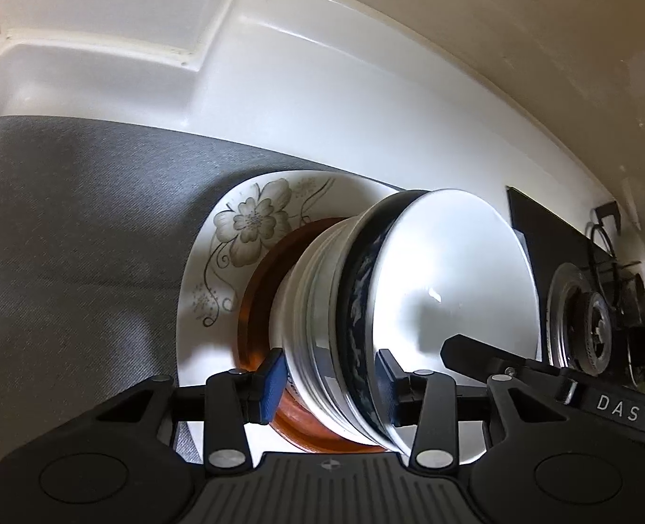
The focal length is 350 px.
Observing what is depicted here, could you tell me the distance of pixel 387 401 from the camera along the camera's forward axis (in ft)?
0.358

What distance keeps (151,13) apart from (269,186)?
126 millimetres

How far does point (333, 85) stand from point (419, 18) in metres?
0.113

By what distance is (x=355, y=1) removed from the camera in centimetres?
25.7

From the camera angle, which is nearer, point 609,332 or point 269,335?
point 269,335

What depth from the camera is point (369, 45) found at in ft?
0.969

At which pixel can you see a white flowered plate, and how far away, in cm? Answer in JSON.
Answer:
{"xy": [251, 222], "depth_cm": 18.6}

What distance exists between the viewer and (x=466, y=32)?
27.5cm

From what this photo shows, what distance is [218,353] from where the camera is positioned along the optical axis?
0.165 m

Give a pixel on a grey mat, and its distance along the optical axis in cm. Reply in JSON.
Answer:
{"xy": [77, 241], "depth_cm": 16.3}

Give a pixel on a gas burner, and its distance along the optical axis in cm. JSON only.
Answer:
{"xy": [585, 321], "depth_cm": 35.0}

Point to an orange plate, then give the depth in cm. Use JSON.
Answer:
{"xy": [260, 288], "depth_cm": 18.3}

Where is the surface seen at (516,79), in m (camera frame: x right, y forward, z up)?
(0.217, 0.319, 0.210)

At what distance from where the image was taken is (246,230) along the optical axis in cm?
18.4

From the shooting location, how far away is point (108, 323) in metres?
0.164

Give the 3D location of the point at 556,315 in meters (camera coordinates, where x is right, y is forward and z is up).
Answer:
(0.289, 0.365, -0.064)

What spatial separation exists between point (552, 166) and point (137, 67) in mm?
524

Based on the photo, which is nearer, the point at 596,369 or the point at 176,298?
the point at 176,298

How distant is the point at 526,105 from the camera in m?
0.353

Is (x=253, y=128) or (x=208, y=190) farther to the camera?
(x=253, y=128)

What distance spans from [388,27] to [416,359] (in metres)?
0.291
